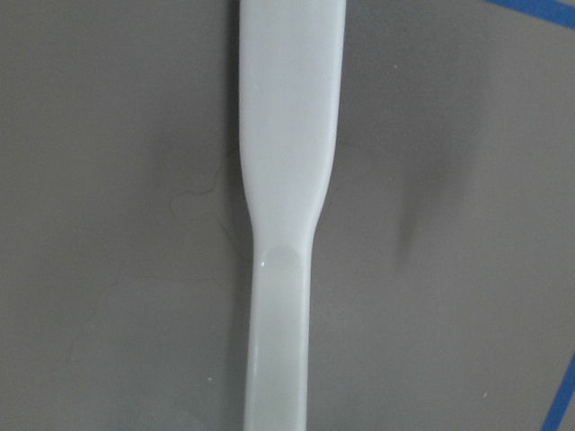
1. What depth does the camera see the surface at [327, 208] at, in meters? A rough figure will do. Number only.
0.22
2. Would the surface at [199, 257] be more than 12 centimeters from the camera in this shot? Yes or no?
yes
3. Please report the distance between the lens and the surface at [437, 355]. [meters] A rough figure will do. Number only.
0.24
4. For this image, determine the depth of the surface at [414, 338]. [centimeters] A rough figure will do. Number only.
24
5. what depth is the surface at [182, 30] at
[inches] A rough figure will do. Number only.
8
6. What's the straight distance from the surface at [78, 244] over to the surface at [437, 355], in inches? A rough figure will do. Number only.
8
